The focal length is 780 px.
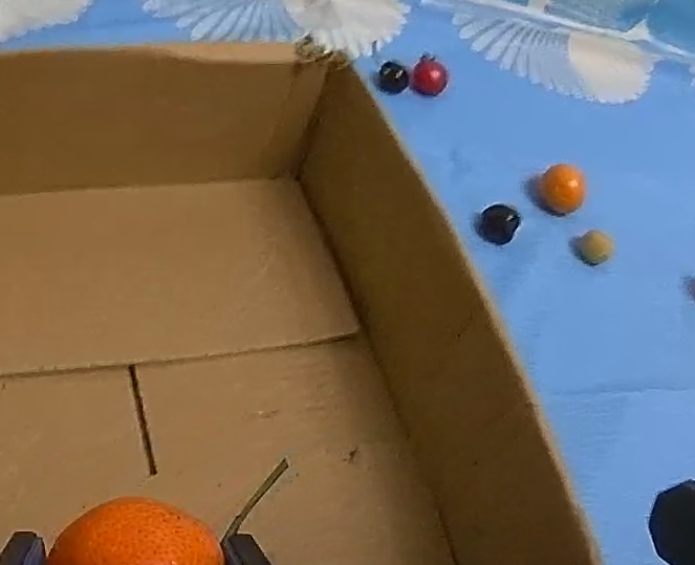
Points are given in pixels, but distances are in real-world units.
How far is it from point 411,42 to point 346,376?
0.407 m

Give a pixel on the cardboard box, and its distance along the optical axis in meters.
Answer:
(432, 252), 0.382 meters

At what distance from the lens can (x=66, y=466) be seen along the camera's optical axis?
344 millimetres

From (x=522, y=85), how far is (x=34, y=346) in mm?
528

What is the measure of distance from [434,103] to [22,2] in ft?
1.239

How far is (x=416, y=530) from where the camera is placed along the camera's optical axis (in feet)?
1.219

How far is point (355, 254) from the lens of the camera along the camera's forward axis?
45.4 cm

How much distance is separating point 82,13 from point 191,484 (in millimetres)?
470

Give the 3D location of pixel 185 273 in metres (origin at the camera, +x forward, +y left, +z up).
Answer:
(0.439, 0.093, 0.006)

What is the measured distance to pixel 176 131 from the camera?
45.2 cm

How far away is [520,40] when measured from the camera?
777mm

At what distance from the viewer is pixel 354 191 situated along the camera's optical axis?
448mm

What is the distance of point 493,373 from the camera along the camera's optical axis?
0.336 m

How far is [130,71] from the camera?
41.0 cm

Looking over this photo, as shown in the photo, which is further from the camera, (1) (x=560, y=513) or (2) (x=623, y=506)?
(2) (x=623, y=506)

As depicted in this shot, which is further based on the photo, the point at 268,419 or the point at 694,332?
the point at 694,332

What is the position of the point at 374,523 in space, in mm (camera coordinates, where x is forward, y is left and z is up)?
(369, -16, -116)

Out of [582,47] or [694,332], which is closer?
[694,332]
